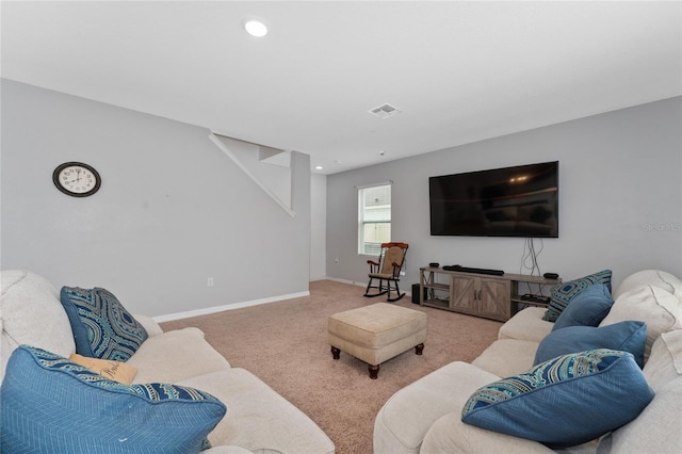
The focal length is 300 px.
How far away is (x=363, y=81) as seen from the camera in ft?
8.91

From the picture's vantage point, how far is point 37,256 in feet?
9.78

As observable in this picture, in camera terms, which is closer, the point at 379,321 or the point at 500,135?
the point at 379,321

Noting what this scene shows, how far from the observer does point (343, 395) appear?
2.10 meters

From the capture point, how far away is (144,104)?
3.33 meters

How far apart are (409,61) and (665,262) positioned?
334 cm

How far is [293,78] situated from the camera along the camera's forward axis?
105 inches

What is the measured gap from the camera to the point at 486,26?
199 centimetres

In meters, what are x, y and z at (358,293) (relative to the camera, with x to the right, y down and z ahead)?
(0.32, 1.22, 5.45)

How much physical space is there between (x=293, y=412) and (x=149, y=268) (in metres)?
3.26

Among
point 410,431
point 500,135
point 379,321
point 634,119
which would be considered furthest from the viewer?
point 500,135

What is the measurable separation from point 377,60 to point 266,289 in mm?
3625

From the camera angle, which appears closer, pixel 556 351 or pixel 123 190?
pixel 556 351

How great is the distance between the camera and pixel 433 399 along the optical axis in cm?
129

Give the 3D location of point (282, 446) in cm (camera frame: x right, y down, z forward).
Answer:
(-20, 74, 101)

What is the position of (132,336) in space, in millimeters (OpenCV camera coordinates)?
(-1289, 676, 1837)

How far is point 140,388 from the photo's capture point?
0.70 metres

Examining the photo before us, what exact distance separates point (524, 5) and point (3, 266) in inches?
188

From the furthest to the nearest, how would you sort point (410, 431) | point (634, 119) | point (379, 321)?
point (634, 119) → point (379, 321) → point (410, 431)

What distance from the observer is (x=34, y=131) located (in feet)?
9.71

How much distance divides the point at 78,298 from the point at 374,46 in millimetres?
2498

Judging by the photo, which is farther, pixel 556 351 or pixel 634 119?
pixel 634 119

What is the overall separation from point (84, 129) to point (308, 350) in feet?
11.0
